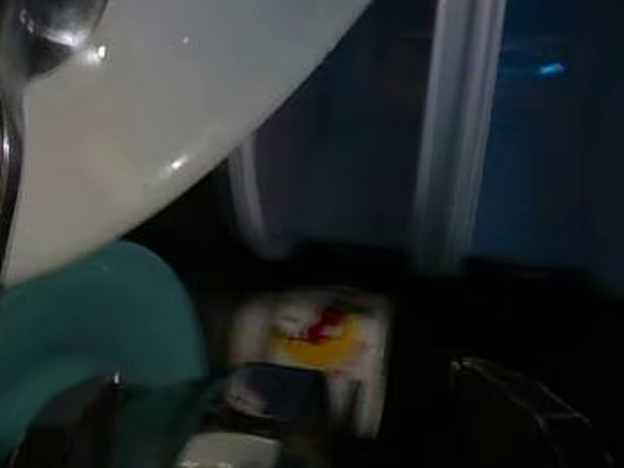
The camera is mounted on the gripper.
Quick one: depth of the point at (481, 154)?
1) 0.310 m
2) 0.508 m
Answer: 1
Tell me the distance from the viewpoint to the tipped bowl at (195, 80).
1) 0.330 m
2) 0.178 m
Answer: 2
Is the distance from the camera to the point at (458, 389) greater than the distance to the point at (336, 16)?
1) Yes
2) No
Answer: 2
Is it the point at (594, 172) or the point at (221, 59) that's closer to the camera?
1) the point at (221, 59)
2) the point at (594, 172)
Answer: 1
Quick one: the point at (2, 85) nearer the lens than the point at (167, 302)?
1) No
2) Yes
Answer: 2
